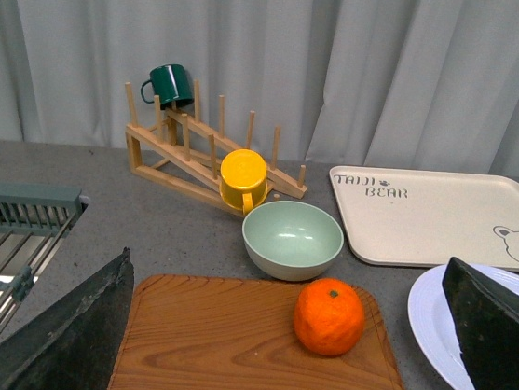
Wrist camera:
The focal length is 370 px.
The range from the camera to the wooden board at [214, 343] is 40.8 cm.
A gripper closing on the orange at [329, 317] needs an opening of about 7.4 cm.
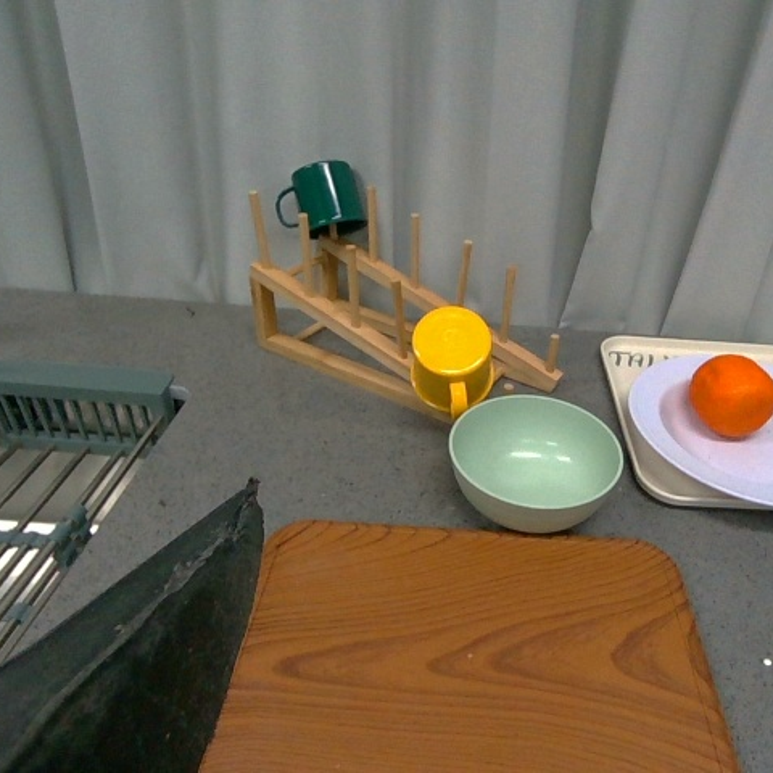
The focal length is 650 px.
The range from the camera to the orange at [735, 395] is 57.9 cm.
